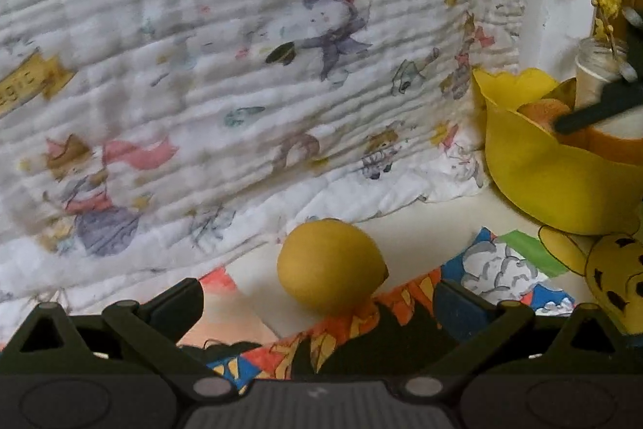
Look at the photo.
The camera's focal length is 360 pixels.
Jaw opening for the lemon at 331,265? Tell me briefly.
That'd be about 6.0 centimetres.
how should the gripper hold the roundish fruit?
Gently, around its middle
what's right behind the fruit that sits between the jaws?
A white quilted cloth with cartoon animal prints is behind it.
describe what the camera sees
A black gripper faces a yellow lemon on a colorful printed surface, with a white patterned cloth behind it and a yellow petal-edged bowl on the right.
